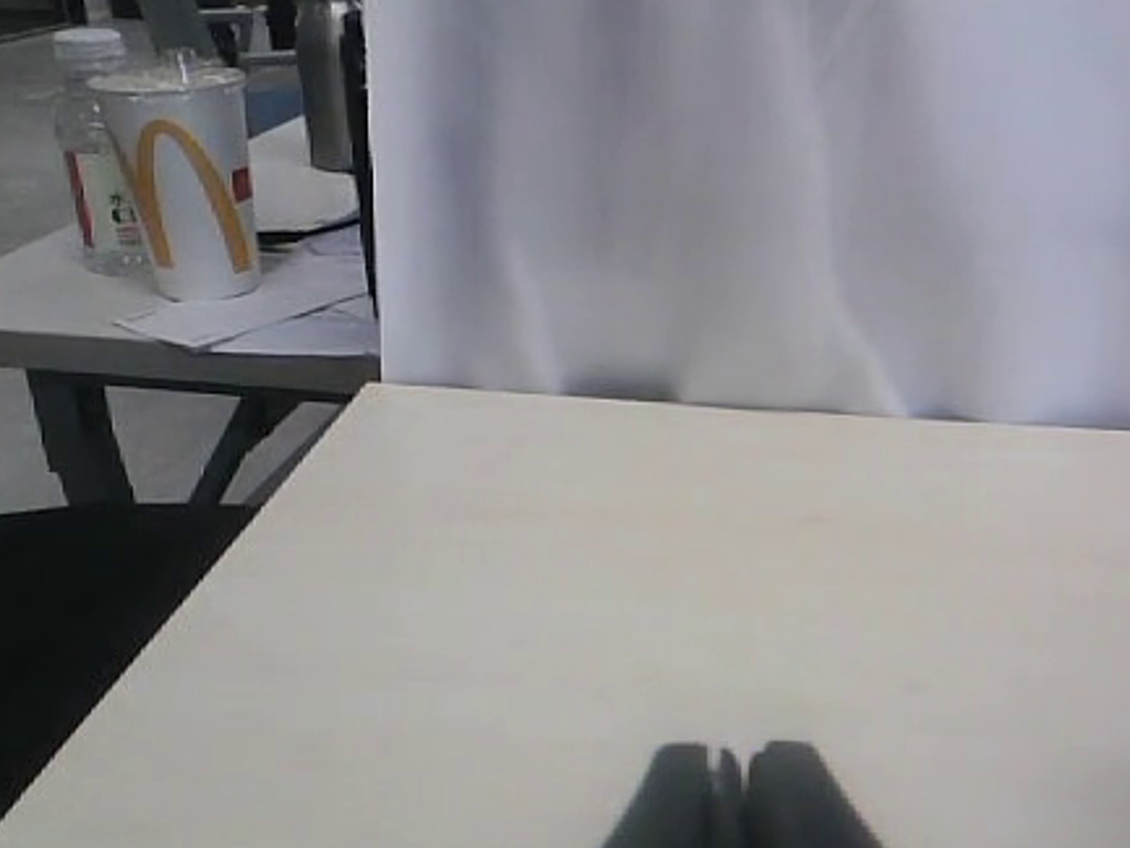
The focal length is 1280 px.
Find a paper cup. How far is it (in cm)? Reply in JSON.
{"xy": [186, 176], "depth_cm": 81.1}
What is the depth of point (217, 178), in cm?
82.3
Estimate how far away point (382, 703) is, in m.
0.459
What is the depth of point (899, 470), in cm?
63.7
